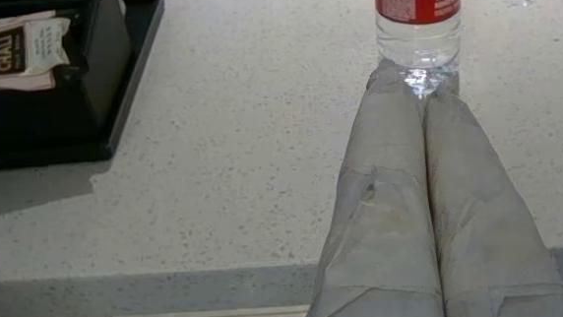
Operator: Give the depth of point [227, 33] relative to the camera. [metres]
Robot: 0.580
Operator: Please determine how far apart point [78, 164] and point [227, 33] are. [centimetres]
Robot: 19.0
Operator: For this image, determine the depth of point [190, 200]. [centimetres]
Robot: 41.8
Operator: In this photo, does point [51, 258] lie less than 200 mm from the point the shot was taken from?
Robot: No
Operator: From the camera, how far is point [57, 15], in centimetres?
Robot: 46.6
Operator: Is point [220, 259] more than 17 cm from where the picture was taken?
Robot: Yes
